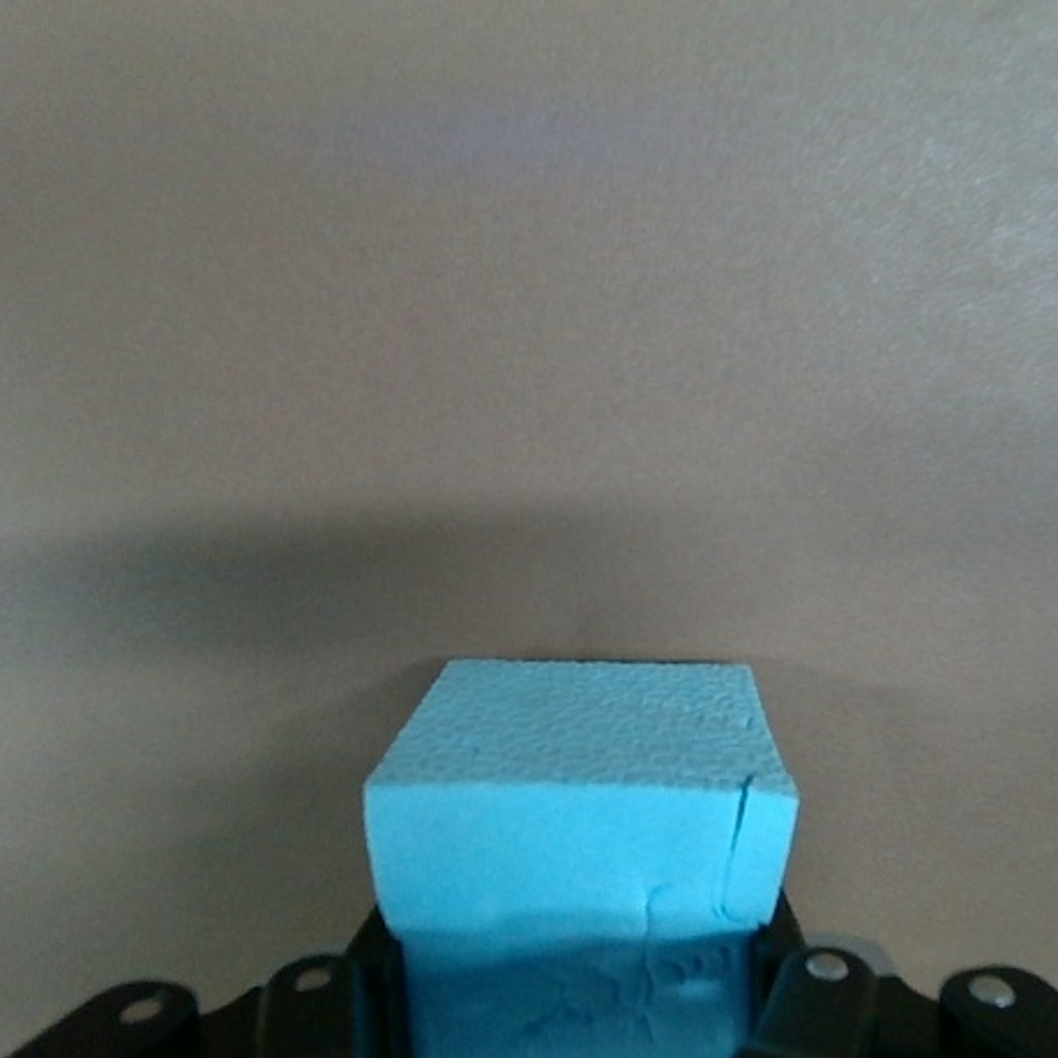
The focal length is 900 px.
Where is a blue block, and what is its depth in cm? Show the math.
Location: (579, 824)
Edges: (376, 883), (780, 883)
Size in the image = 780 - 376 = 404 px
True size ≈ 5.5 cm
Distance from the camera = focal length · true size / size in the image = 900 · 5.5 / 404 = 12.3 cm
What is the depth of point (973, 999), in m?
0.10
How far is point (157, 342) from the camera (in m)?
0.18
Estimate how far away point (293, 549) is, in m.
0.19
